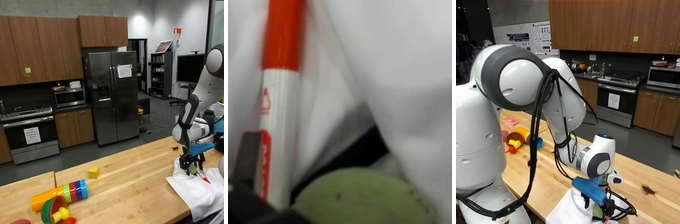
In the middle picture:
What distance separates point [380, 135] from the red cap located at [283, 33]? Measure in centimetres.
~6.0 centimetres
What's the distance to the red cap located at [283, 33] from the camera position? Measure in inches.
~6.8 inches
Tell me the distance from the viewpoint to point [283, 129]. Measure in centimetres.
~16.9 centimetres
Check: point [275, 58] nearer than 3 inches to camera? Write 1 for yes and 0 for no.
0
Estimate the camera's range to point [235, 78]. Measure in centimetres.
~17.0 centimetres
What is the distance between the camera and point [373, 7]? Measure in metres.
~0.174 metres
